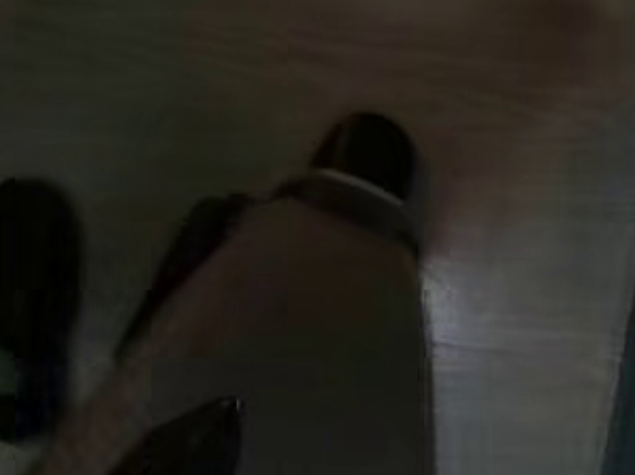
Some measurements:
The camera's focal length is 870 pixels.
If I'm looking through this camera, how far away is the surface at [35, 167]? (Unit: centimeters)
59.2

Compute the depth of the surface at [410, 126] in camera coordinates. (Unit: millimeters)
561

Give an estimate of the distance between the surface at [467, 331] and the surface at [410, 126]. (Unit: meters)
0.139

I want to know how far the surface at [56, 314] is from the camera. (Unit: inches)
22.7

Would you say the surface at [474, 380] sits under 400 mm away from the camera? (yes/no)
no

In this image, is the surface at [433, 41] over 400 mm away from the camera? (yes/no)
yes

